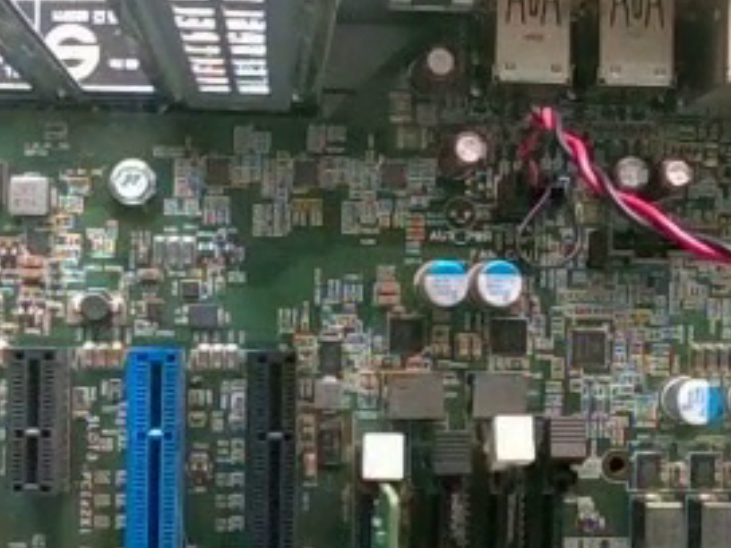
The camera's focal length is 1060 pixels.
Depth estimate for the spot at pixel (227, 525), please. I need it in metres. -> 0.190 m.
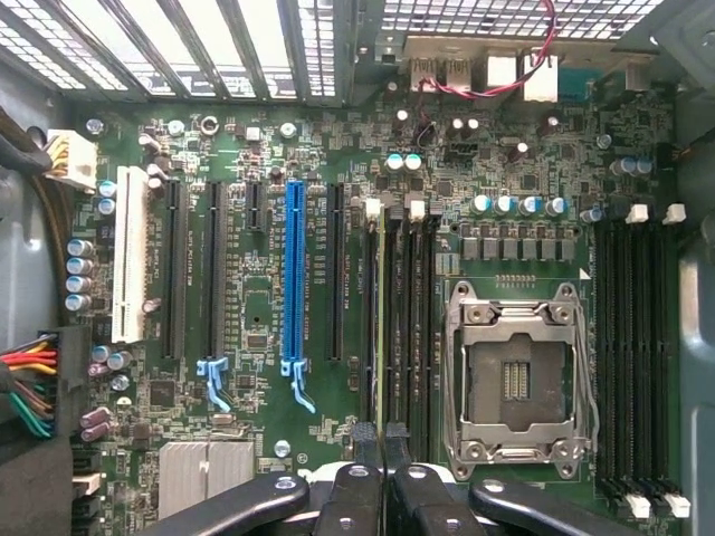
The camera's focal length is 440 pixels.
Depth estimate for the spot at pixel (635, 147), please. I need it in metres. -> 0.243 m.
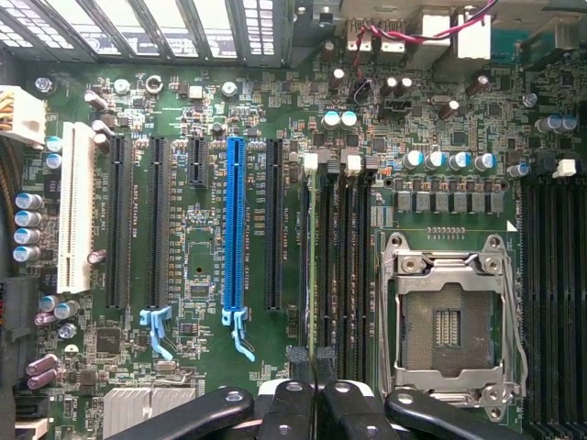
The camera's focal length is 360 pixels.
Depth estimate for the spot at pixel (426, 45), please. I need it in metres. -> 0.179 m.
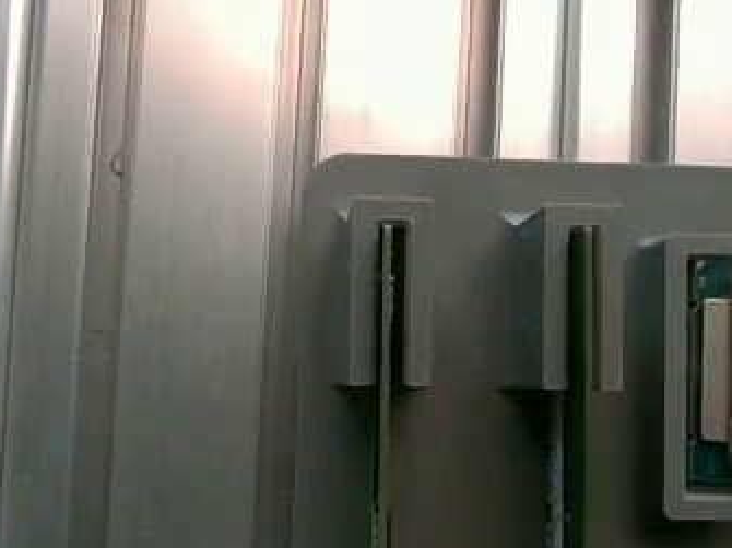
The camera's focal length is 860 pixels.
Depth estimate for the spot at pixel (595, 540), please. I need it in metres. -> 0.179 m.
